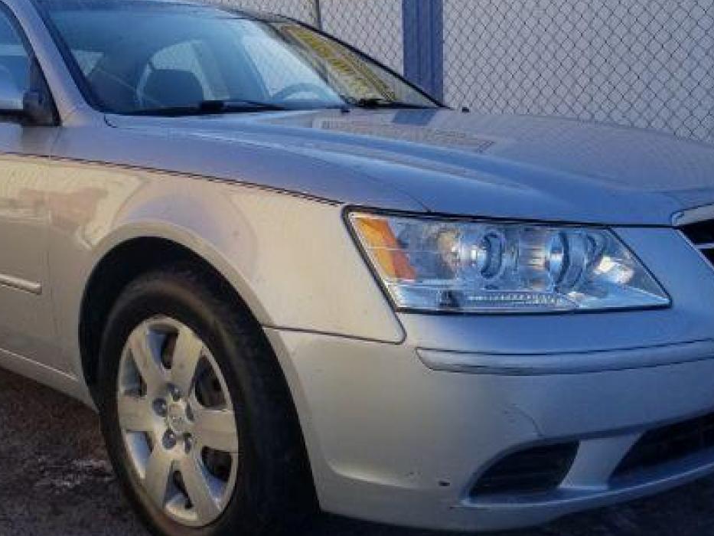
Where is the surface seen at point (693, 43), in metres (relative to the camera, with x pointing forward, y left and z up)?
(7.46, -2.68, 1.79)

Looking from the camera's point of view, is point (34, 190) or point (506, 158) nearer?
point (506, 158)

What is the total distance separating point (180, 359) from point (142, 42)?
1303 millimetres

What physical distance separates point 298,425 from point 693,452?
2.89 feet

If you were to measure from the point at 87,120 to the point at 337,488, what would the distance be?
1.34 m

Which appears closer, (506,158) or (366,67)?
(506,158)

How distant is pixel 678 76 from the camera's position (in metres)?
7.60

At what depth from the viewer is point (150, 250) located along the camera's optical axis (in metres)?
2.42

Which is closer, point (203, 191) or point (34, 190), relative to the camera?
point (203, 191)

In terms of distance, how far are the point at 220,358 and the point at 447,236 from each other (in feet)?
2.01

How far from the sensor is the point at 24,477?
2954 millimetres

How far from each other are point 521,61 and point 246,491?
22.7 ft

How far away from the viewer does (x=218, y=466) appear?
2.33 metres

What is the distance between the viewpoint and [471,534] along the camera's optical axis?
2.57 metres

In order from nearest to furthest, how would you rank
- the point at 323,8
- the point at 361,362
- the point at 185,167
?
the point at 361,362
the point at 185,167
the point at 323,8

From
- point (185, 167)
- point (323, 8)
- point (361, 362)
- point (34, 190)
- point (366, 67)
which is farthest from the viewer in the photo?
point (323, 8)

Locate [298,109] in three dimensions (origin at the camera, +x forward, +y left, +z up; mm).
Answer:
(3017, 193, 519)

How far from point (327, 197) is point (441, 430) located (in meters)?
0.55

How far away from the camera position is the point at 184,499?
242cm

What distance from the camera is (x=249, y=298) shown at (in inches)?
82.0

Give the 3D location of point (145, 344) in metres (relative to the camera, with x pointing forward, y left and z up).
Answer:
(2.42, 0.55, -0.20)

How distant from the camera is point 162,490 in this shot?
7.99ft

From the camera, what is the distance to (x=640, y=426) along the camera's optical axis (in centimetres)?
196
